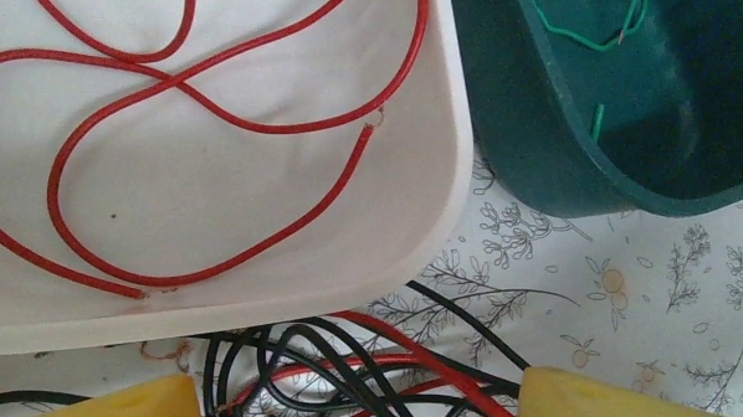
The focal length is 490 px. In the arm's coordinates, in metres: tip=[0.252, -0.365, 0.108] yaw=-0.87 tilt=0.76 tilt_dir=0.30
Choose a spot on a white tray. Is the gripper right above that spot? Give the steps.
White tray: pixel (194, 188)
Where the gripper would land: (276, 370)
Gap right in the picture ≈ -0.031 m
Gap up in the picture ≈ 0.064 m
Picture right, in the arm's axes = (cos(yaw), sin(yaw)) = (cos(-0.87), sin(-0.87)) = (0.645, -0.764)
Picture up, in the arm's axes = (-sin(yaw), cos(yaw)) = (0.764, 0.645)
Move = gap right · picture right + gap up · picture up = -0.031 · (0.645, -0.764) + 0.064 · (0.764, 0.645) = (0.029, 0.065) m
Target = tip + move = (0.252, -0.365) + (0.029, 0.065) = (0.281, -0.300) m
Distance to move = √(0.029² + 0.065²) = 0.071 m
Lined up (within 0.02 m)? 0.071 ≥ 0.02, so no
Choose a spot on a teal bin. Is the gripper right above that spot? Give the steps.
Teal bin: pixel (664, 155)
Where the gripper would land: (276, 370)
Gap right in the picture ≈ 0.201 m
Gap up in the picture ≈ 0.100 m
Picture right, in the arm's axes = (cos(yaw), sin(yaw)) = (cos(-0.87), sin(-0.87)) = (0.645, -0.764)
Picture up, in the arm's axes = (-sin(yaw), cos(yaw)) = (0.764, 0.645)
Move = gap right · picture right + gap up · picture up = 0.201 · (0.645, -0.764) + 0.100 · (0.764, 0.645) = (0.206, -0.089) m
Target = tip + move = (0.252, -0.365) + (0.206, -0.089) = (0.458, -0.454) m
Distance to move = √(0.206² + (-0.089)²) = 0.224 m
Lined up (within 0.02 m)? 0.224 ≥ 0.02, so no
